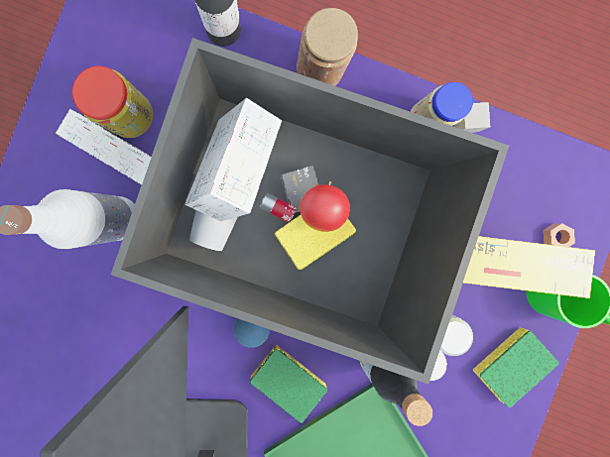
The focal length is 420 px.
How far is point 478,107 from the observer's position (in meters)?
0.70

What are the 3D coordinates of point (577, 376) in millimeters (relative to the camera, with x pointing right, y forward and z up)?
(931, 1548, -505)

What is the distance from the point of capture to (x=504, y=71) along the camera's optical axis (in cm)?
149.6

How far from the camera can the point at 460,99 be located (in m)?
0.62

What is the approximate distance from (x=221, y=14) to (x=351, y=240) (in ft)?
1.35

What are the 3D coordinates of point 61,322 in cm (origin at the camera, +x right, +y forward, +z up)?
(-41.9, 69.3, -16.2)

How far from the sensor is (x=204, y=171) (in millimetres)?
570

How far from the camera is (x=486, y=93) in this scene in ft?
4.90

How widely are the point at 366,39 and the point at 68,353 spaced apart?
1.31 meters

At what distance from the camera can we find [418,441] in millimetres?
733

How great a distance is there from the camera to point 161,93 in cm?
69.5

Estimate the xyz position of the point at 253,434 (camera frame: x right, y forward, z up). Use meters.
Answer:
(-0.090, 0.726, -0.352)

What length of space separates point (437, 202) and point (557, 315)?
0.26 metres

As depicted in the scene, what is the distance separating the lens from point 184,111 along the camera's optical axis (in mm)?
523

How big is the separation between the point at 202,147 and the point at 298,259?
258mm

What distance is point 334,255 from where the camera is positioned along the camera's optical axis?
0.72 metres
